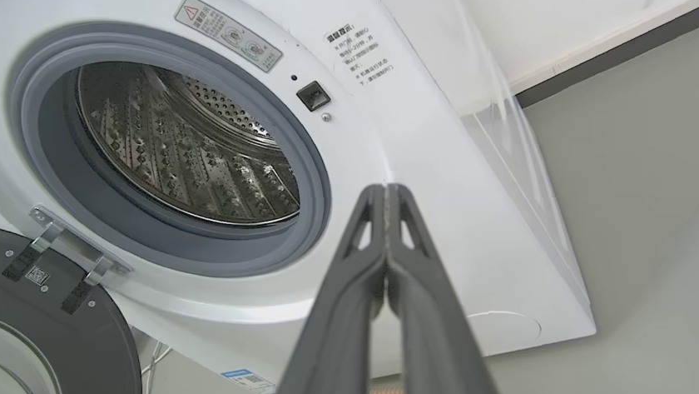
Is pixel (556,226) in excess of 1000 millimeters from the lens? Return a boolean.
False
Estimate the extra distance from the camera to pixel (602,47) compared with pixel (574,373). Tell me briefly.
The difference in camera distance, pixel (602,47) minus pixel (574,373), is 274 millimeters.
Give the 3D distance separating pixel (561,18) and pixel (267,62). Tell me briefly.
As the crow flies, pixel (561,18) to pixel (267,62) is 721 millimeters.
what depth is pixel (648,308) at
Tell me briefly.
Along the camera's viewing axis, pixel (648,308) is 511 millimeters out.
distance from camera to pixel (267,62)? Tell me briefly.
Pixel (267,62) is at a depth of 338 millimeters.
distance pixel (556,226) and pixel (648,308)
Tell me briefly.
The distance from pixel (556,226) to pixel (648,308) is 154 millimeters.
